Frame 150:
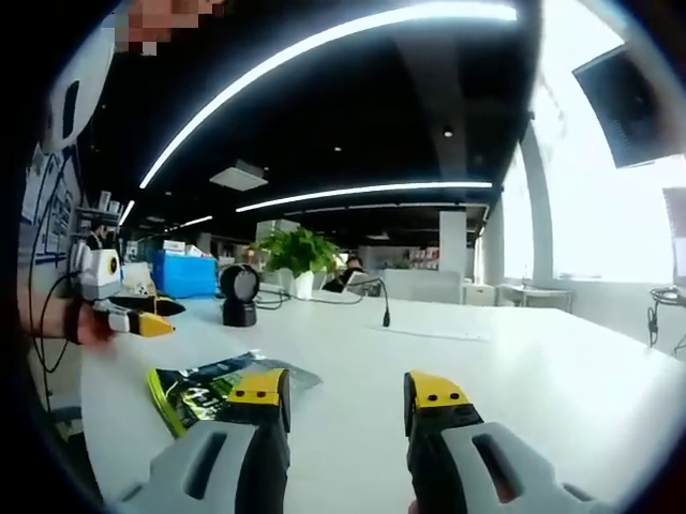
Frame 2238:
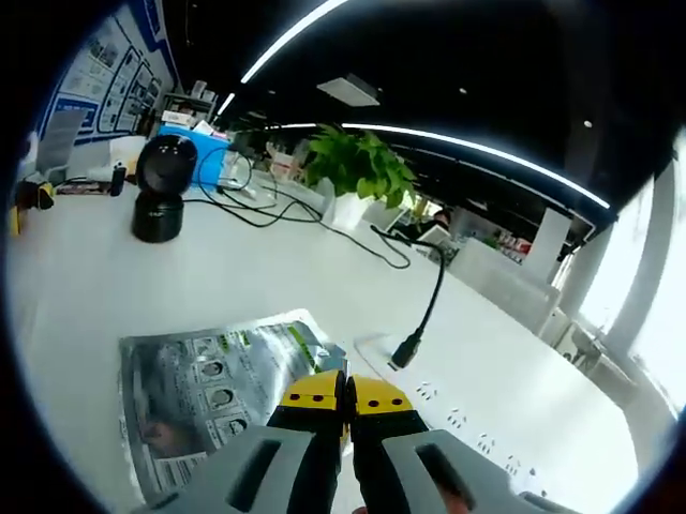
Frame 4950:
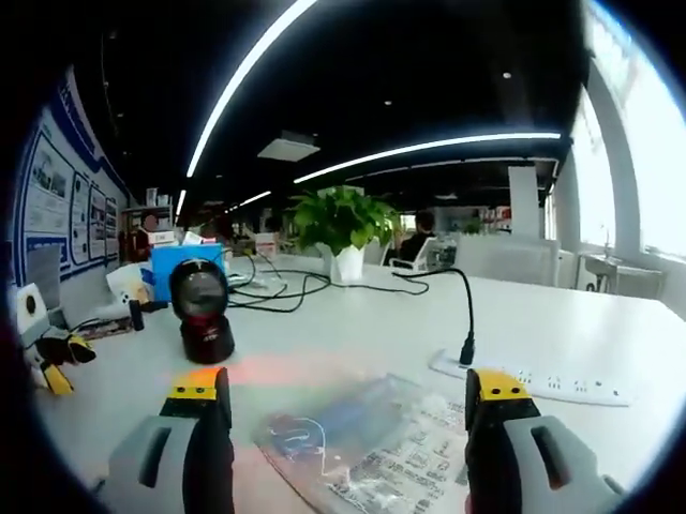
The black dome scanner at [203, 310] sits 243 mm from the camera.
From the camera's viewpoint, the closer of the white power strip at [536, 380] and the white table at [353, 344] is the white power strip.
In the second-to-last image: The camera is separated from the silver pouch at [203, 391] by 99 mm.
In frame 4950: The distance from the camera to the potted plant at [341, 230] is 676 mm.
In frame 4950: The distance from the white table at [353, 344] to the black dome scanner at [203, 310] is 218 mm.
